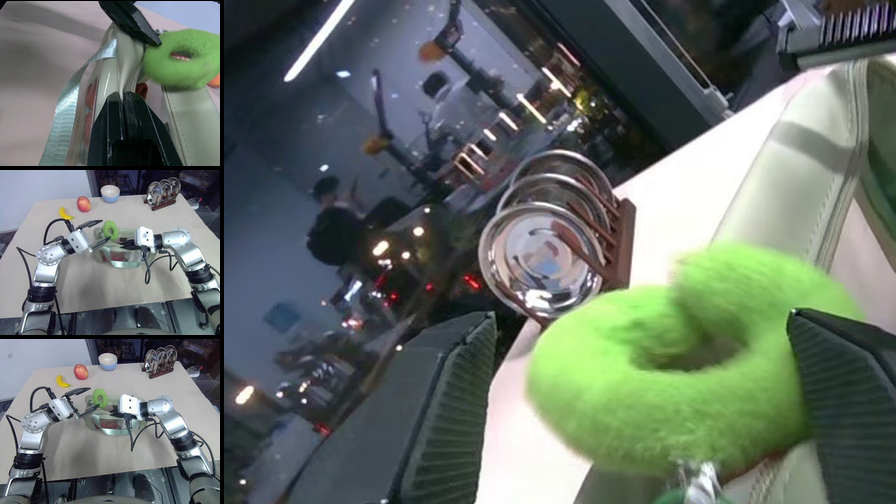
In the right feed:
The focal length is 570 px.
Prompt: What distance separates pixel (x=676, y=393) from the camera? Reply in plain English.
Response: Depth: 3.9 in.

Prompt: Roughly how much farther back than pixel (x=676, y=335) is pixel (x=816, y=32)? Reply in plain English.
Response: Approximately 2.2 in.

Prompt: Is the distance from the camera to pixel (x=391, y=407) greater than the distance to pixel (x=706, y=260)? Return a boolean.
Response: false

Prompt: Pixel (x=512, y=252) vs pixel (x=851, y=25): is the first one farther from the camera? Return a boolean.
Response: true

Prompt: What distance separates pixel (x=851, y=25) from pixel (x=676, y=393)? Reply in plain English.
Response: It's about 5.0 in.

